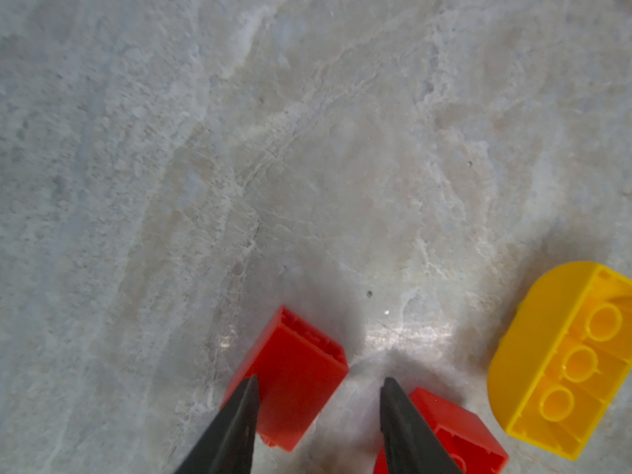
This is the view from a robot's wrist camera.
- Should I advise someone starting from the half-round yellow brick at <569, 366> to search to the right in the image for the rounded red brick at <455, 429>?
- no
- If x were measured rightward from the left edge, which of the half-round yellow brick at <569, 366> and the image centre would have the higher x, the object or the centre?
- the object
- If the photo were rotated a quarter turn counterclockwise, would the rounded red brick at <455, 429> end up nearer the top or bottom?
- top
